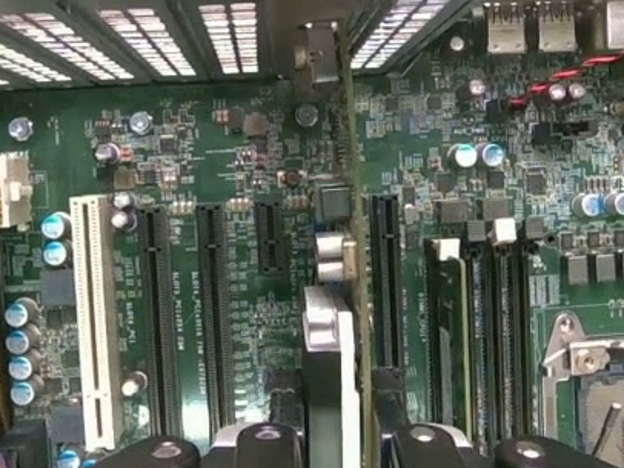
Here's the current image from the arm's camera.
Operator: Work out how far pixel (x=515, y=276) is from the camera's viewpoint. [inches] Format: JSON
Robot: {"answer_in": 8.8}
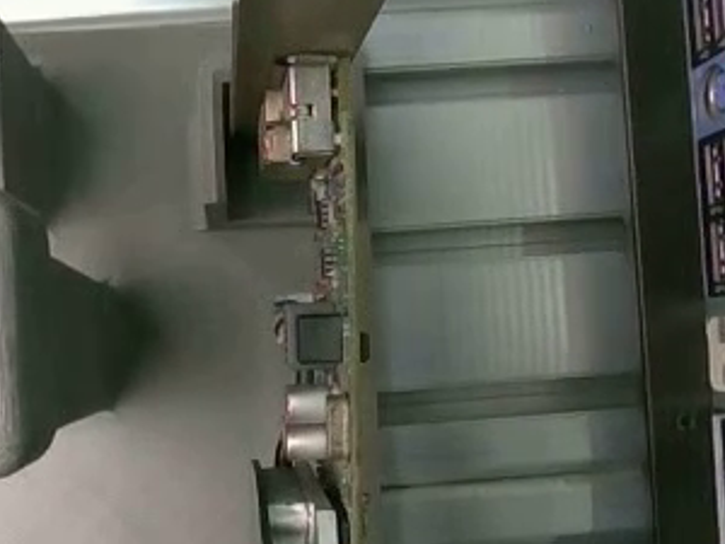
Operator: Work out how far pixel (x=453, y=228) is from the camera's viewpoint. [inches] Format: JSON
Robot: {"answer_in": 9.6}
